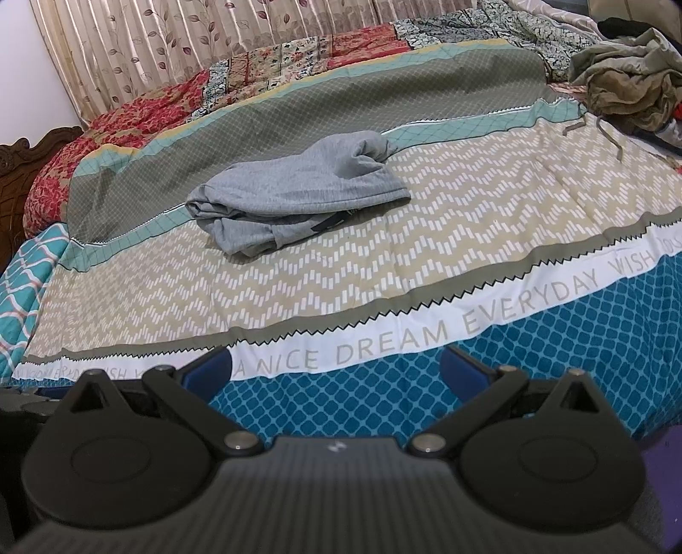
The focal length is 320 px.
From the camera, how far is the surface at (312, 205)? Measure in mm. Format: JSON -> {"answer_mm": 356}
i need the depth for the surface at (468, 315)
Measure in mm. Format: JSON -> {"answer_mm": 238}
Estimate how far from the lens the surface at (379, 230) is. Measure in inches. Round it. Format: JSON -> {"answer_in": 13}
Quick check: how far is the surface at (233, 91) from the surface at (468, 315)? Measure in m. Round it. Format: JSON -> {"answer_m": 1.01}
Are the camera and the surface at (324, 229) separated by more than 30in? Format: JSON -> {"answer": false}
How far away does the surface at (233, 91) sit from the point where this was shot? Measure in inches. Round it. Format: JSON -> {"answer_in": 34}
